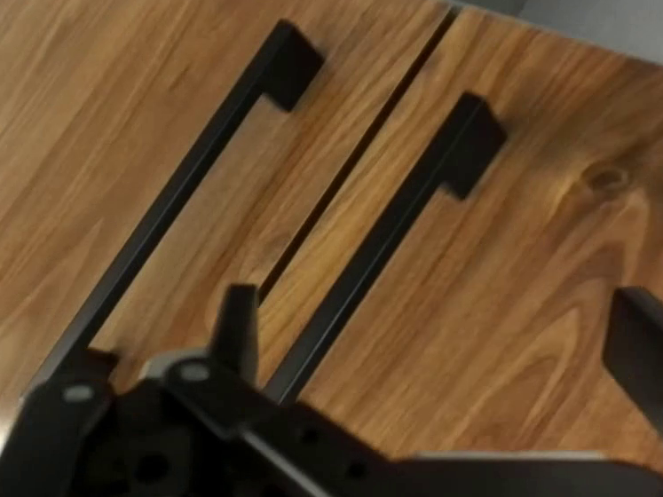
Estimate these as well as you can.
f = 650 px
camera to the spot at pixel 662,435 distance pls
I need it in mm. About 138 mm from the camera.
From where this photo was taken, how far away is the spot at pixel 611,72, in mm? 261 mm, roughly.
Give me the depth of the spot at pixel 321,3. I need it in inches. It's about 13.4 in away.
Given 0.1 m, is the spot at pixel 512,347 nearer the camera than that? No
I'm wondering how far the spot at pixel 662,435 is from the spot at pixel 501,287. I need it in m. Best guess: 0.118 m.
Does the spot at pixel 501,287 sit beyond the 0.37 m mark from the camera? No
